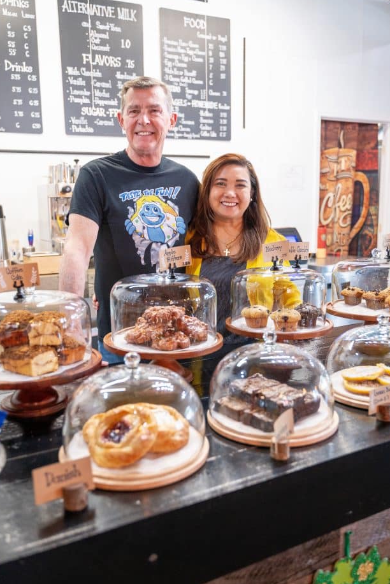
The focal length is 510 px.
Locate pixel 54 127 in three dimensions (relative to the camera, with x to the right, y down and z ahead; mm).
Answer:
(-1126, -1317, 4093)

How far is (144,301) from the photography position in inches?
80.8

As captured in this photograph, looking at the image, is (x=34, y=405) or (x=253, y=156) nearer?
(x=34, y=405)

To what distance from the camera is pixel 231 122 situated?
16.1 feet

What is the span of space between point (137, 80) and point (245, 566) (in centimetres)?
211

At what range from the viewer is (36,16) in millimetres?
3895

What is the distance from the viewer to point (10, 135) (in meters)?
3.92

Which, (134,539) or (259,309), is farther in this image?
(259,309)

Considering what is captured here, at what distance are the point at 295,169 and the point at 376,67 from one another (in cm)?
164

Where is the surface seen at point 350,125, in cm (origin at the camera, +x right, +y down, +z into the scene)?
(177, -190, 588)

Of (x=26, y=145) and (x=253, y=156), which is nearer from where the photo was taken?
(x=26, y=145)

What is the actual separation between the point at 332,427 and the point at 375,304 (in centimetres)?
118

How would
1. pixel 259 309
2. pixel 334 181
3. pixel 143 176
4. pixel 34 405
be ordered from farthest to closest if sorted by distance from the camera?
pixel 334 181 > pixel 143 176 > pixel 259 309 > pixel 34 405

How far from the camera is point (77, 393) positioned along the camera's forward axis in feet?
4.28

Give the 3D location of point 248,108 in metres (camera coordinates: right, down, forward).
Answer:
(0.51, -1.77, 4.96)

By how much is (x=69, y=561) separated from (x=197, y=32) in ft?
15.2

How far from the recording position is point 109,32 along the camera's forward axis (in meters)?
4.20

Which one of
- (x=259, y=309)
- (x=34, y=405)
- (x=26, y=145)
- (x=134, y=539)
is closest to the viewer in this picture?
(x=134, y=539)

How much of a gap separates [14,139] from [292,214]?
283 centimetres

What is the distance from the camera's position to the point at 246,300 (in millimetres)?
2332

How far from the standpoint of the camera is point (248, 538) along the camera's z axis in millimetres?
1173

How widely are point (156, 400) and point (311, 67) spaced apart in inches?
191

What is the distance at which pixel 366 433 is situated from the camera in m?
1.37
